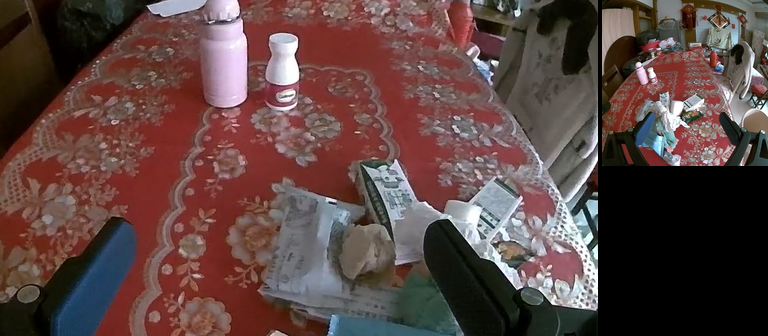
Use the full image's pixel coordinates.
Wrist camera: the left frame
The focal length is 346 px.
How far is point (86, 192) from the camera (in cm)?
36.6
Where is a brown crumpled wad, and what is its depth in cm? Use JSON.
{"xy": [363, 248], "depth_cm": 26.9}
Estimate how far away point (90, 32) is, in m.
0.835
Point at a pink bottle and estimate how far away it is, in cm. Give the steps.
Pixel: (224, 55)
Opposite edges: (200, 49), (247, 49)
Apparent size = 247 − 200 = 47 px
Actual size ≈ 6.7 cm
Distance = focal length × actual size ÷ apparent size = 346 × 6.7 ÷ 47 = 49.3 cm
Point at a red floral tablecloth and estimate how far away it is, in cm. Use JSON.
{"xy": [151, 122], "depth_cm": 48.1}
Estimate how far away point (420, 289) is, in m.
0.233
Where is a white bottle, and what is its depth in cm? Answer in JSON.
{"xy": [282, 71], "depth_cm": 47.8}
